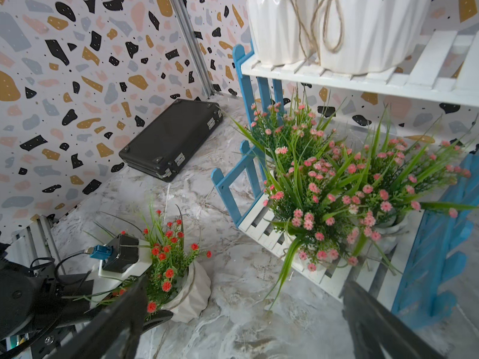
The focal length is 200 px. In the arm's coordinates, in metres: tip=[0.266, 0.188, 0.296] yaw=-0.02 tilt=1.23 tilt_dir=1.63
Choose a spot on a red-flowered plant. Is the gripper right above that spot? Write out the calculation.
Red-flowered plant: at (167, 263)
Spot straight below the gripper: (290, 354)
Gap right in the image ≈ -0.140 m
Gap up in the image ≈ 0.078 m
Image right, in the arm's axes = (cos(yaw), sin(yaw)) = (cos(-0.02), sin(-0.02)) = (1.000, -0.020)
Image up, in the arm's axes = (-sin(yaw), cos(yaw)) = (0.020, 1.000)
Move = gap right · image right + gap up · image up = -0.140 · (1.000, -0.020) + 0.078 · (0.020, 1.000) = (-0.138, 0.081) m
New position = tip + move = (0.266, 0.188) + (-0.138, 0.081) = (0.128, 0.269) m
Length of the move = √((-0.138)² + 0.081²) = 0.160 m
Lined up (within 0.02 m)? 0.160 ≥ 0.02, so no
